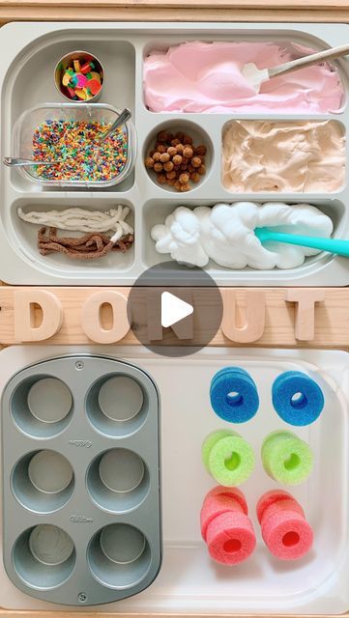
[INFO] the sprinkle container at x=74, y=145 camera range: 823 mm
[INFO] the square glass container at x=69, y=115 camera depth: 835 mm
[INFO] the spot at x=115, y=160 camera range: 820 mm
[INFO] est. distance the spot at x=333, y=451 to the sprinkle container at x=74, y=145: 451 mm
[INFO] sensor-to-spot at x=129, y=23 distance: 812 mm
